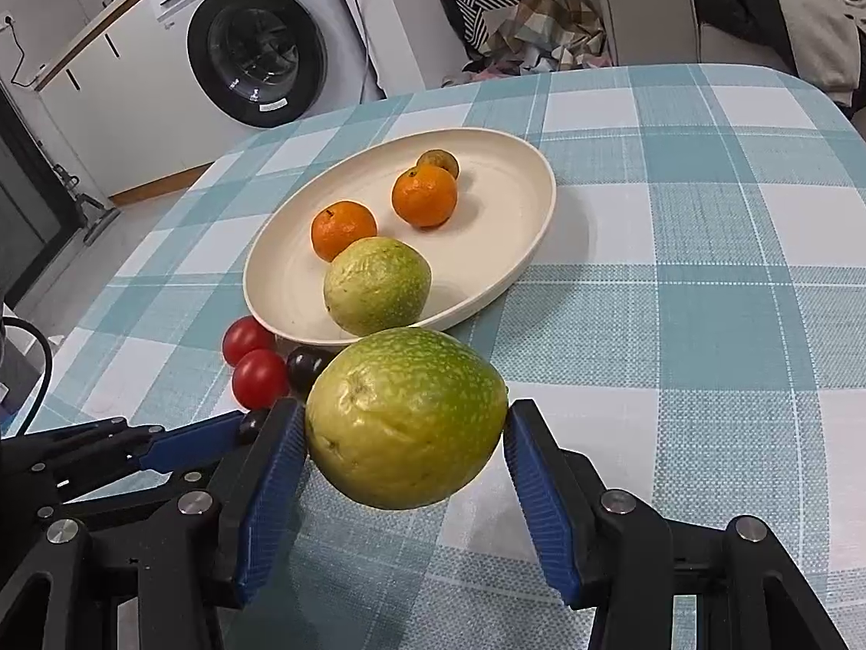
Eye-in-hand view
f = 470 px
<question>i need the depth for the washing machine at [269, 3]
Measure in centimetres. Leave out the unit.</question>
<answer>99.7</answer>
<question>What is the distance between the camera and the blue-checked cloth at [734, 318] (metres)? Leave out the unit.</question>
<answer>0.170</answer>
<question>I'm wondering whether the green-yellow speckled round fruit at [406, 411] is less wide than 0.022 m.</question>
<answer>No</answer>
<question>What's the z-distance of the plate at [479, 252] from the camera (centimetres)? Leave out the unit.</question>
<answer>25.4</answer>
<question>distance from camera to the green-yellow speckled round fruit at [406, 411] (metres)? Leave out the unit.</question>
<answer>0.098</answer>
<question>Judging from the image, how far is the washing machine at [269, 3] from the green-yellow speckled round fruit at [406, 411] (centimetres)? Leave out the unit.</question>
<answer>123.4</answer>
